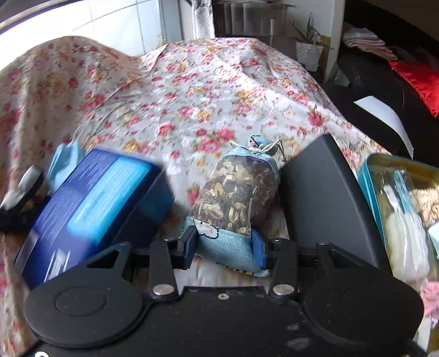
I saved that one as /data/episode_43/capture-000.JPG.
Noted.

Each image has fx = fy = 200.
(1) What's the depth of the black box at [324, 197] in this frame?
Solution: roughly 14.4 cm
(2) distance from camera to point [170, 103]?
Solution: roughly 32.5 cm
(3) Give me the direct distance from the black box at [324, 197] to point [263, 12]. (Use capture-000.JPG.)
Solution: roughly 75.8 cm
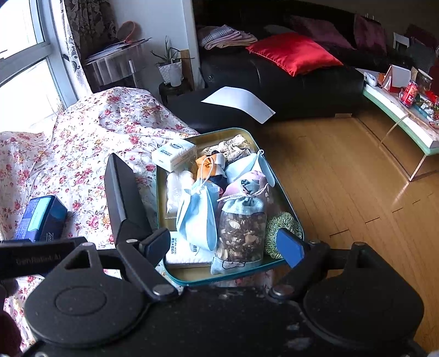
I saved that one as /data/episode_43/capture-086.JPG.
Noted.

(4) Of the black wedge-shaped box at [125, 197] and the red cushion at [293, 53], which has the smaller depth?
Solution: the black wedge-shaped box
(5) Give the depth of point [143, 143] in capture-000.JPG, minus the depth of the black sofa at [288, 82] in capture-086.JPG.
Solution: -63.7 cm
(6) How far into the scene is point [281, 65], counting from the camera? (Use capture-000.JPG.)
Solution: roughly 43.7 cm
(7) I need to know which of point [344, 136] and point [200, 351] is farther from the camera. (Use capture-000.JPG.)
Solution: point [344, 136]
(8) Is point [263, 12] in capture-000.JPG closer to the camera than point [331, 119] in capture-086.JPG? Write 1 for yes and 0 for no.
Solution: 1
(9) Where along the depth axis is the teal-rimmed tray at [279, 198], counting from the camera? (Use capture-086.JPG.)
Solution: roughly 31.0 cm
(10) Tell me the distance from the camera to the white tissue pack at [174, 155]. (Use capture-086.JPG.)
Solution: roughly 35.4 cm
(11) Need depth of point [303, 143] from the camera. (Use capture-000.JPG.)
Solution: roughly 24.6 cm
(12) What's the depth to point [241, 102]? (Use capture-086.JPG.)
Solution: roughly 74.0 cm
